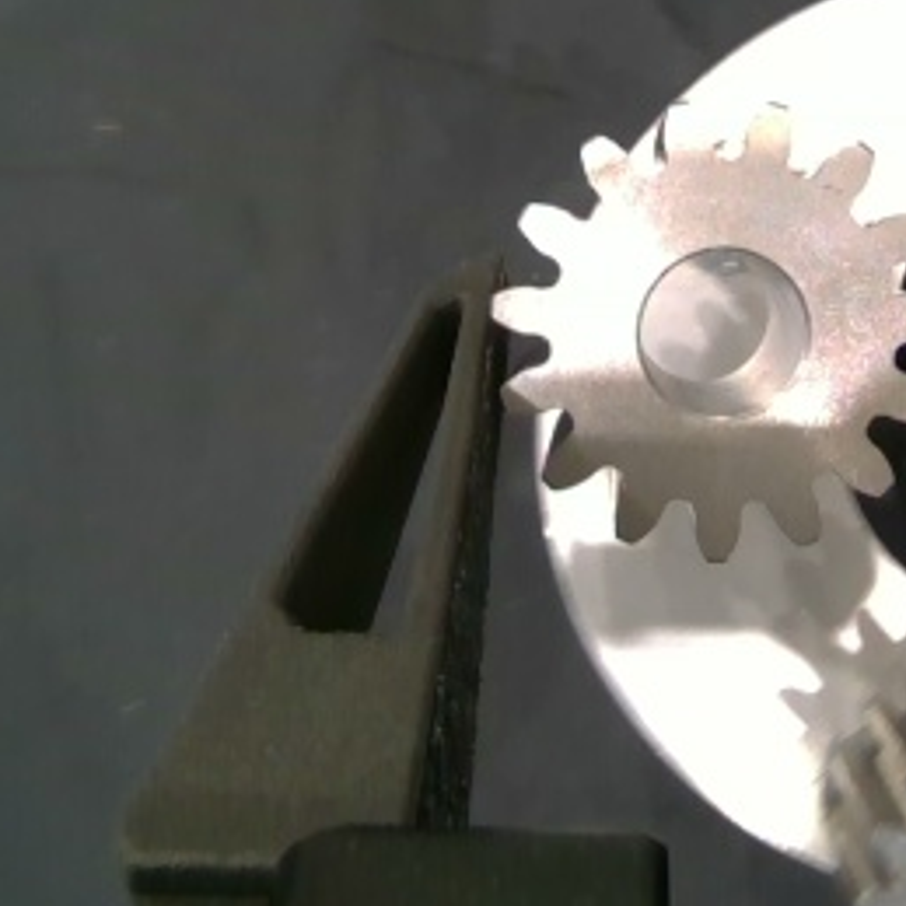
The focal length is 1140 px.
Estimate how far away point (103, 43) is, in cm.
17.5
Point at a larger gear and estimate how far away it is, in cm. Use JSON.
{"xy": [732, 418], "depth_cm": 10.4}
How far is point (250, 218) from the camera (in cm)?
17.4
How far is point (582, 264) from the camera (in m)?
0.104
